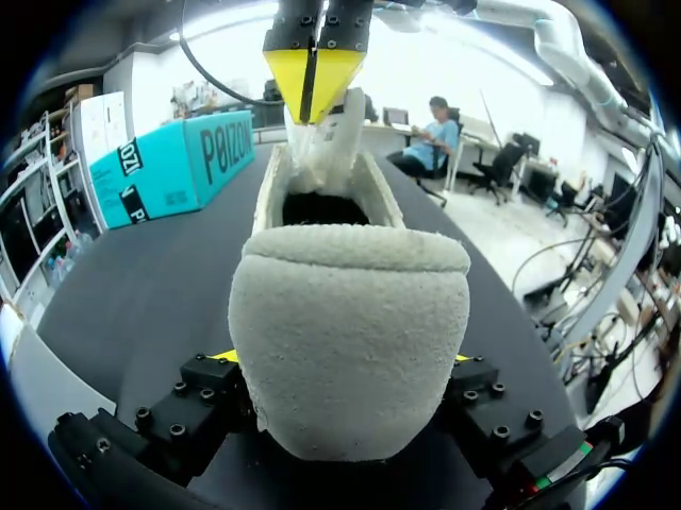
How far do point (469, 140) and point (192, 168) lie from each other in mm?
3150

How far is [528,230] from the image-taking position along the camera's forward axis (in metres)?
2.02

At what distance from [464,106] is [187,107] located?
4.16 m

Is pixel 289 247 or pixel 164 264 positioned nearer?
pixel 289 247

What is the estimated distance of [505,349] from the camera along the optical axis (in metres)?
0.14

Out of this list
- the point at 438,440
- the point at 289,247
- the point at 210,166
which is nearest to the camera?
the point at 289,247

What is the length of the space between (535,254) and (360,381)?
2.36 metres

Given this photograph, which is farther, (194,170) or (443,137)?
(443,137)

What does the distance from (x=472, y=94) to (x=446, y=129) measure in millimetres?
1989

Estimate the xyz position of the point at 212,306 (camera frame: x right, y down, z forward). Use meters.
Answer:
(-0.110, 0.038, 0.166)

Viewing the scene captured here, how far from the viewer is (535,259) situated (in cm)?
153.3

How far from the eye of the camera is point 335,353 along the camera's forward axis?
0.167ft

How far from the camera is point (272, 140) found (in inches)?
105.10

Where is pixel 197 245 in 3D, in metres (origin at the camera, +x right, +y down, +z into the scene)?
(-0.179, -0.019, 0.236)

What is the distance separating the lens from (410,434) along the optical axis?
58 millimetres

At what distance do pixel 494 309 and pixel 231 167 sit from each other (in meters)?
0.54

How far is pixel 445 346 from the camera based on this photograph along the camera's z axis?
5.4 centimetres

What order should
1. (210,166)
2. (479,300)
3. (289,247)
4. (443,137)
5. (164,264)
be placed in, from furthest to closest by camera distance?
(443,137)
(210,166)
(164,264)
(479,300)
(289,247)

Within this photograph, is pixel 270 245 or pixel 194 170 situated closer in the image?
pixel 270 245

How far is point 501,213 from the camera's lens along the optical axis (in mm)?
2304

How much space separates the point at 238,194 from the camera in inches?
14.19

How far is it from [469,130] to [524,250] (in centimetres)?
235.2

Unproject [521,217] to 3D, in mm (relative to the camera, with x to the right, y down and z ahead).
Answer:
(2429, -601, 2286)
